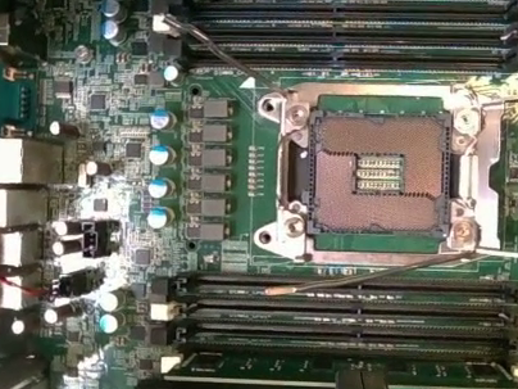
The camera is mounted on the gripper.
Prompt: Camera distance of the CPU socket @ (382, 179)? Roughly is fine.
Response: Around 21 cm

Prompt: For a 19 cm opening, is the CPU socket @ (382, 179) narrow enough?
Response: Yes

Prompt: depth from camera for the motherboard @ (517, 127)
Roughly is fine.
Response: Around 21 cm

